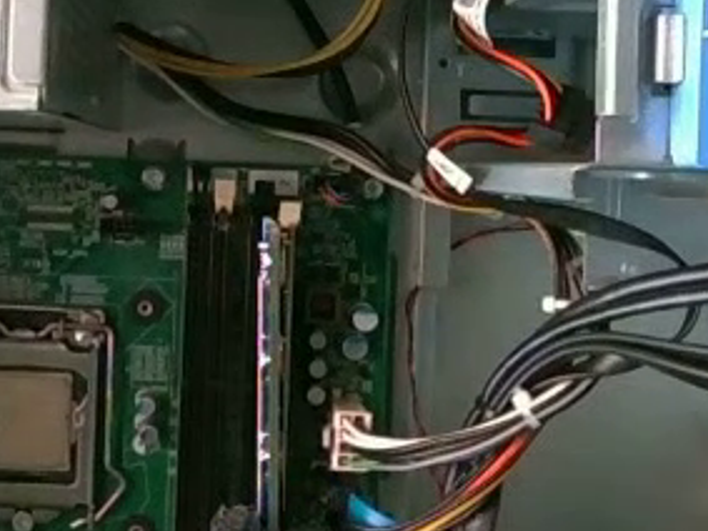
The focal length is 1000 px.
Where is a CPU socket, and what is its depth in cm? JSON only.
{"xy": [28, 402], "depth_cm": 32.3}
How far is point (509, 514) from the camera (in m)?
0.352
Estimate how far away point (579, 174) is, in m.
0.195
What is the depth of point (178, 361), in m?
0.329
